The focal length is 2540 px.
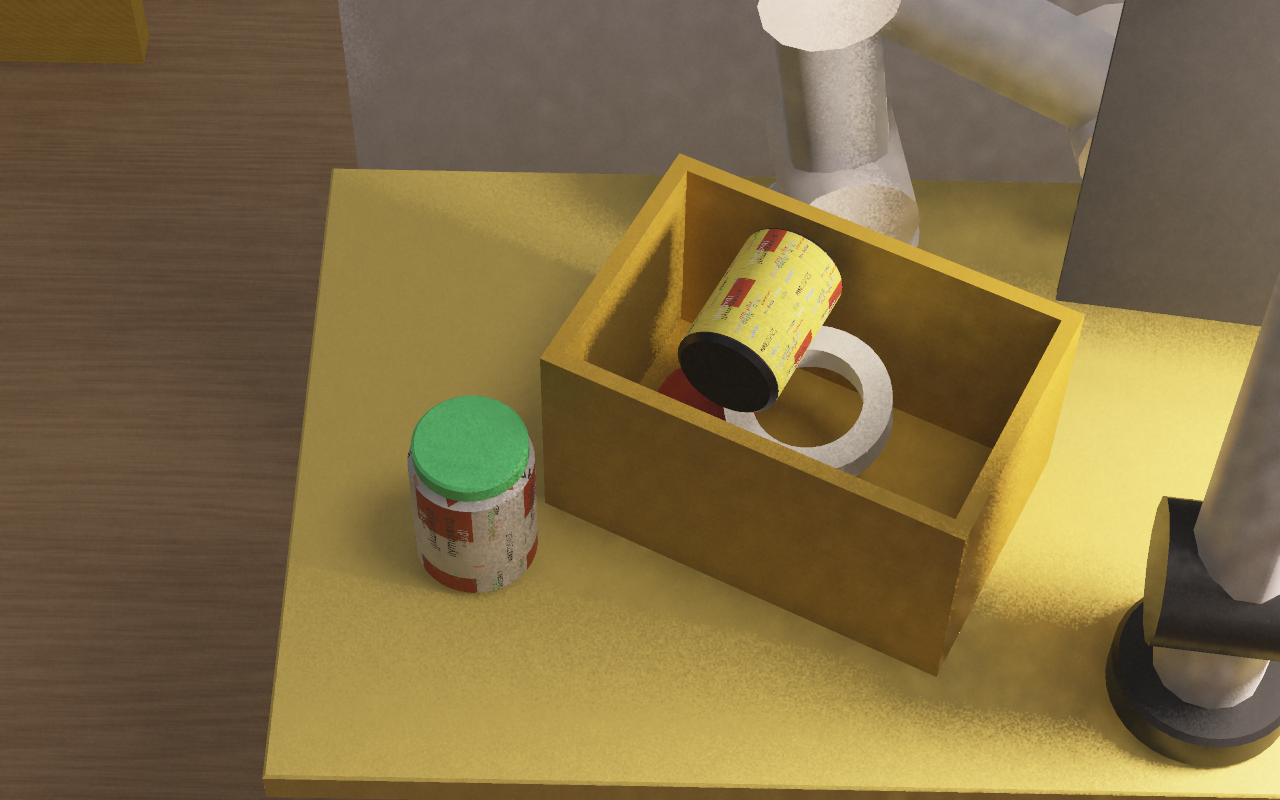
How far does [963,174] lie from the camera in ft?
7.33

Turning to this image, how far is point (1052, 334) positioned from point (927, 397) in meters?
0.14

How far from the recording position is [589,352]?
5.597 ft

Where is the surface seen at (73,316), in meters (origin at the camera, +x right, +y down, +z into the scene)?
(-0.653, -0.096, 2.931)

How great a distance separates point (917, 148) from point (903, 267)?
0.52 meters

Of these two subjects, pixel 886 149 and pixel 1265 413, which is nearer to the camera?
pixel 1265 413

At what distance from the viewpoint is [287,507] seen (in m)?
2.78

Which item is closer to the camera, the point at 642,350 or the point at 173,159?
the point at 642,350

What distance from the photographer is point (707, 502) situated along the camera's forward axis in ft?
5.53

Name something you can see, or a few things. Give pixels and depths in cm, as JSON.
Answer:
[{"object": "jar", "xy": [473, 494], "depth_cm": 164.7}]

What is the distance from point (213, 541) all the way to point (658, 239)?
1.14 m

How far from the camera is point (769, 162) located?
2226 millimetres

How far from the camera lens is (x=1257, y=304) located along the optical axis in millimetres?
1709

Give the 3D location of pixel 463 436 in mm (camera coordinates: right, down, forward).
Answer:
(-116, 24, 1668)

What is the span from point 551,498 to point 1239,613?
48.8cm

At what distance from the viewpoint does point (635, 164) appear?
223.1 cm

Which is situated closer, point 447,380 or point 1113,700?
point 1113,700

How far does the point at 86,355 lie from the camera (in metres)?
2.90
